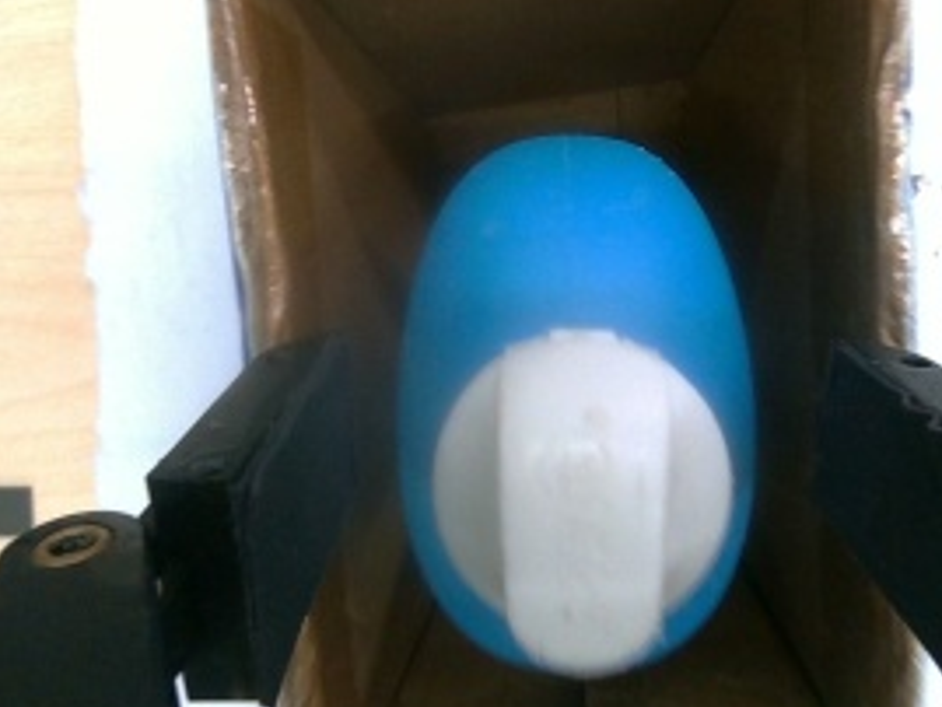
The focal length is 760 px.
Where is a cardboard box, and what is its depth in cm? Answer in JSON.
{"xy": [428, 36], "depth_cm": 18.1}
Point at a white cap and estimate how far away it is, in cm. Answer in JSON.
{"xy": [583, 453], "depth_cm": 7.2}
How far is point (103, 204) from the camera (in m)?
0.297
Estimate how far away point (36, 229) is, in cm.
30.7
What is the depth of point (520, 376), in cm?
7.9
